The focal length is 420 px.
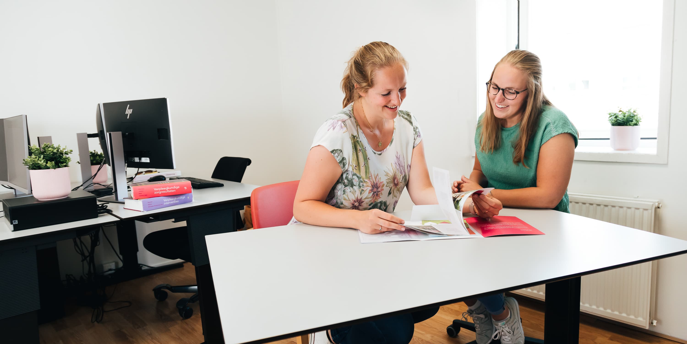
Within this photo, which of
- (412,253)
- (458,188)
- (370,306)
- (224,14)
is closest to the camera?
(370,306)

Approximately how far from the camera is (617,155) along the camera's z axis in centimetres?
210

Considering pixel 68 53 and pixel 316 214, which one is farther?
pixel 68 53

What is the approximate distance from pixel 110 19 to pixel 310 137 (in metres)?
1.92

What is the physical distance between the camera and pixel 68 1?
314 cm

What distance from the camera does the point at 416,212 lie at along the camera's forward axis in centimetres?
148

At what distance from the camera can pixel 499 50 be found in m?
2.70

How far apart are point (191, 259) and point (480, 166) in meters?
1.49

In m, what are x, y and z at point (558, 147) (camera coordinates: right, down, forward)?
(0.83, -0.09, 1.61)

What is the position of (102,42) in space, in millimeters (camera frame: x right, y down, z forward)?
(-1888, -1015, 3283)

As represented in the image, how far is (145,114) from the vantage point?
2338 mm

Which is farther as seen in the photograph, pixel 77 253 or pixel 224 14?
pixel 224 14

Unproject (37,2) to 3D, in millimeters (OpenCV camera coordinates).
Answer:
(-2202, -1219, 3018)

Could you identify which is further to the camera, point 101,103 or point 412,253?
point 101,103

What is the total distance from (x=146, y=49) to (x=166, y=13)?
38 cm

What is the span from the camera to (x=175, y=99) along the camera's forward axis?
366 cm

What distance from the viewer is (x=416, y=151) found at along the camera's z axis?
5.59 feet

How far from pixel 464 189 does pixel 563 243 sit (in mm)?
517

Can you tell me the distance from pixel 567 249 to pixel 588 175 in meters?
1.37

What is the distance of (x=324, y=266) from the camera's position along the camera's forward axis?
1.04 metres

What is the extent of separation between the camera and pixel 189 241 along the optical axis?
6.72ft

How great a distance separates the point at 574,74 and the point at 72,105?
3492mm

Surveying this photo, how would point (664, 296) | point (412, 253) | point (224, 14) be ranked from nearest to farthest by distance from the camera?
point (412, 253)
point (664, 296)
point (224, 14)
